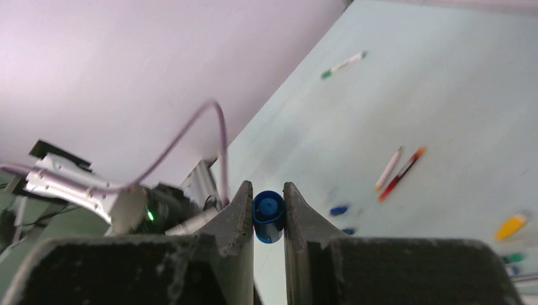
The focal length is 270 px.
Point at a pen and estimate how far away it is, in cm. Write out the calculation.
Location: (419, 152)
Edge pixels: (378, 201), (423, 147)
Apparent size = √((423 − 378)² + (201 − 147)²) = 70 px
True size ≈ 11.9 cm
Depth = focal length × true size / apparent size = 270 × 11.9 / 70 = 45.9 cm
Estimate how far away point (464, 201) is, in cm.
39.2
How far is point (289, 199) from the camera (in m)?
0.111
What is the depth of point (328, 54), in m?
0.770
